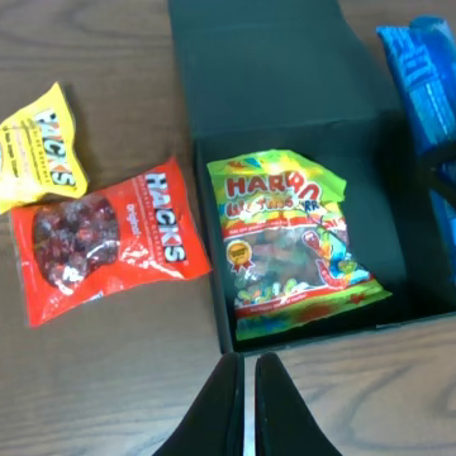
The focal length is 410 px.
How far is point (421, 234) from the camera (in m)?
0.379
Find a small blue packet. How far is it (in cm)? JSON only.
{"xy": [426, 63], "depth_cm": 27.2}
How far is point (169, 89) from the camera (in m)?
0.436
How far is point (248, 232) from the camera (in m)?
0.387
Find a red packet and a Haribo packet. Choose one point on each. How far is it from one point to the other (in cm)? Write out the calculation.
Red packet: at (105, 242), depth ≈ 35.3 cm
Haribo packet: at (302, 283), depth ≈ 36.8 cm
Difference across the image ≈ 17.4 cm
Depth difference = 36.8 − 35.3 = 1.5 cm
Distance = √(difference across the image² + depth difference²) = √(17.4² + 1.5²) = 17.5 cm
